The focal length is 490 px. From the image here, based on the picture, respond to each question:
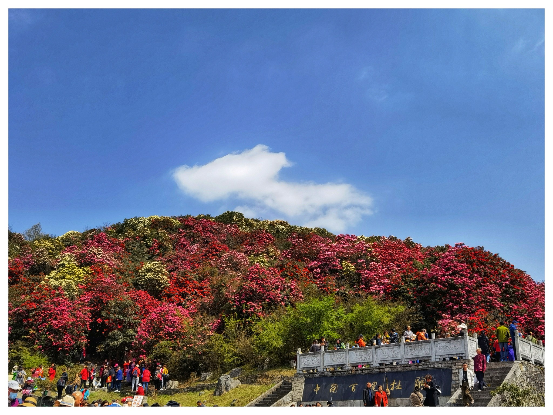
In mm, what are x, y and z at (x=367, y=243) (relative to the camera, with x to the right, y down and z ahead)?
(7210, 2817, 38844)

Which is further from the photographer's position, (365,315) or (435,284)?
(435,284)

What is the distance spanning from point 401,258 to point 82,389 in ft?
76.8

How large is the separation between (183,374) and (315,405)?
1104 cm

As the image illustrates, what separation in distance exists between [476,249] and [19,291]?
28446mm

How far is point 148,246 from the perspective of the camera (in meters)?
46.4

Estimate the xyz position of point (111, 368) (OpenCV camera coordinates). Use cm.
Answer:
(-832, 808, 2464)

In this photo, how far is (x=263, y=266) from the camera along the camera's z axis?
31.0m

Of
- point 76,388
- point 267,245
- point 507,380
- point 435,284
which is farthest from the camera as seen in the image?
point 267,245

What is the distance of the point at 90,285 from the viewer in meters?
31.9

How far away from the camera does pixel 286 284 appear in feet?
96.0

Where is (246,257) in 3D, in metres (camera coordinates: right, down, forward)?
(-2.23, 3.77, 37.00)

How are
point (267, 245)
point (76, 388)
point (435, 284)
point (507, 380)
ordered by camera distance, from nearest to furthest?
point (507, 380) < point (76, 388) < point (435, 284) < point (267, 245)

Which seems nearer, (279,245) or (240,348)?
(240,348)

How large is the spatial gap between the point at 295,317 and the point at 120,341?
1067cm

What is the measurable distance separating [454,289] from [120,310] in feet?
63.4

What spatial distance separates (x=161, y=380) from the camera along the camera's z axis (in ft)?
77.7

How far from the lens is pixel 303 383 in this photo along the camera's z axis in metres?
18.7

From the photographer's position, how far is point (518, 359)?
15688mm

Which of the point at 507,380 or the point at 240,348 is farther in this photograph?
the point at 240,348

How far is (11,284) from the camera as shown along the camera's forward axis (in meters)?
34.8

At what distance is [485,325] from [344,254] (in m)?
12.2

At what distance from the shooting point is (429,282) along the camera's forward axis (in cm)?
2841
